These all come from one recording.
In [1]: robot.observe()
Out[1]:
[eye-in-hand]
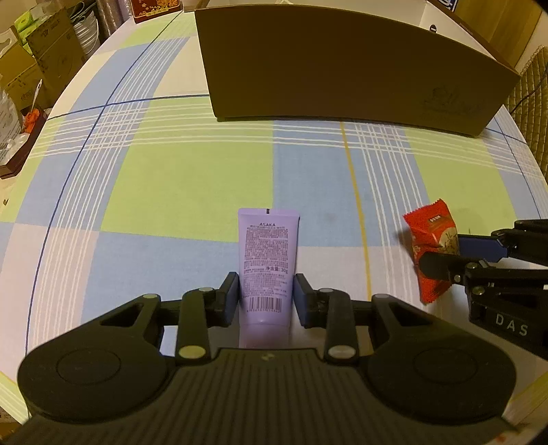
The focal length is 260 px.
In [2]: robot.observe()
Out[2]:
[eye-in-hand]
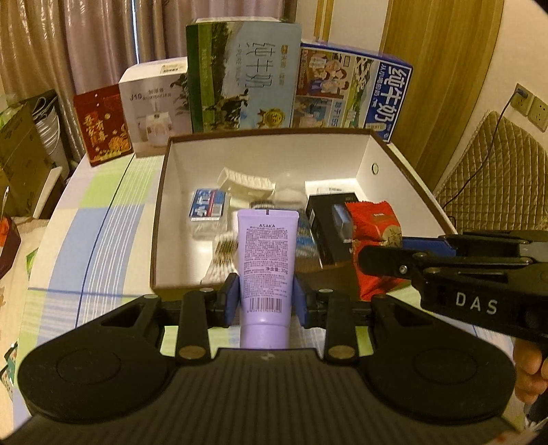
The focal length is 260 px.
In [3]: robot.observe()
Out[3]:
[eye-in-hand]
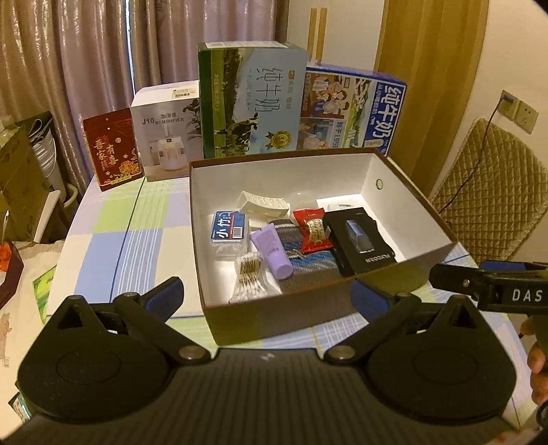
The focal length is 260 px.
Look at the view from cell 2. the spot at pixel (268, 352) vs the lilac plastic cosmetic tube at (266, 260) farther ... The lilac plastic cosmetic tube at (266, 260).
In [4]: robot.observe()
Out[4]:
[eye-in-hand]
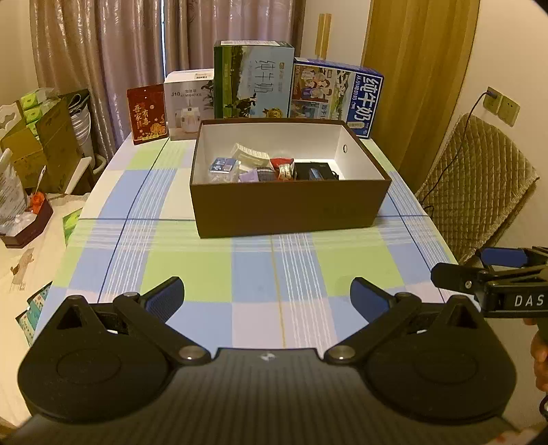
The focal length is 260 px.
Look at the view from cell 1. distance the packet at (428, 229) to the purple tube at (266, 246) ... 11.2 centimetres.
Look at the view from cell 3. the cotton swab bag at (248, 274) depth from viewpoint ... 34.4 centimetres.
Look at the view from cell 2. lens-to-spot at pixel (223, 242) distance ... 33.9 centimetres.
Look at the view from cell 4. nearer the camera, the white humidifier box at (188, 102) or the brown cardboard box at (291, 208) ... The brown cardboard box.
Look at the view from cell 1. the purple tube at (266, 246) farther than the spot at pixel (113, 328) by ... 9.7 centimetres.
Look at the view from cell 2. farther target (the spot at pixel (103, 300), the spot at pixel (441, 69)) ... The spot at pixel (441, 69).
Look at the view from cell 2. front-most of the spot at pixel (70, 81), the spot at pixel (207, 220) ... The spot at pixel (207, 220).
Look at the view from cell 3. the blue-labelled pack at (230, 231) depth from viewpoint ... 37.4 centimetres.
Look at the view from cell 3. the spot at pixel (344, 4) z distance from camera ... 58.4 centimetres.
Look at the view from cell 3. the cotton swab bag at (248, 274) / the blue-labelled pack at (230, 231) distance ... 7.1 centimetres.
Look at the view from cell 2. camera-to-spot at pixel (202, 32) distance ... 32.9 centimetres.
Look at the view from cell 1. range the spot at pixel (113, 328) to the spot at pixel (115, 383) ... 2.5 centimetres.
